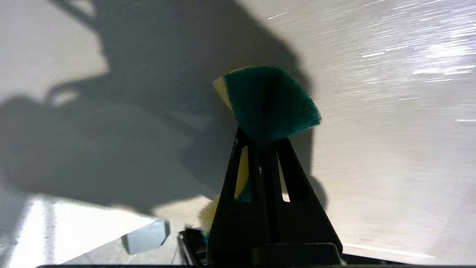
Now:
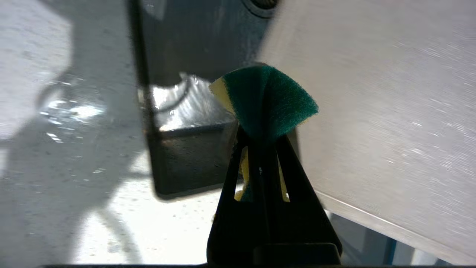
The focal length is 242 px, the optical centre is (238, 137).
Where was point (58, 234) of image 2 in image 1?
out of view
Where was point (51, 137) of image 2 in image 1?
out of view
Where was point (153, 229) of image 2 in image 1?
[38, 218]
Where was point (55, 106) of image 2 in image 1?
out of view
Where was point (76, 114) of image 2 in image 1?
out of view
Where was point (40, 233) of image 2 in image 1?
out of view
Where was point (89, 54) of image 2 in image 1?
out of view
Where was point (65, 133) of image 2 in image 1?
out of view
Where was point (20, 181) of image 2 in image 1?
out of view
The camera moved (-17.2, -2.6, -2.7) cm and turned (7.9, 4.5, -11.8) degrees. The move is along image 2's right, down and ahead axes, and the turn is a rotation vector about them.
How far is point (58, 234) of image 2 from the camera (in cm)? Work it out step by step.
Same point in image 1: out of view, so can't triangulate
Estimated depth ≈ 23.5 cm
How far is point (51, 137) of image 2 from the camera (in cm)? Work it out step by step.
Same point in image 1: out of view, so can't triangulate
Estimated depth ≈ 21.3 cm
